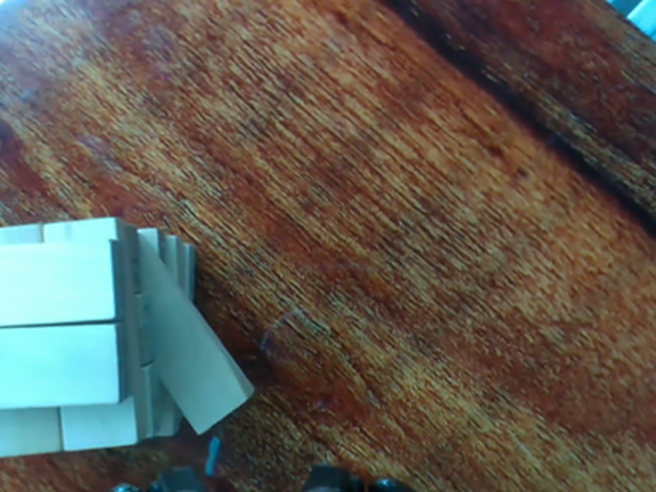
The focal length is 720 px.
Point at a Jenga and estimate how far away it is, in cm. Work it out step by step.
Pixel: (7, 344)
Endpoints: (51, 224), (71, 449)
Apparent size = sqrt((71 - 51)**2 + (449 - 224)**2) = 226 px
True size ~ 7.6 cm
Distance from the camera = focal length * true size / apparent size = 720 * 7.6 / 226 = 24.2 cm
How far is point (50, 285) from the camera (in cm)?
22.8
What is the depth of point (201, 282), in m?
0.325
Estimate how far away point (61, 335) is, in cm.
22.7
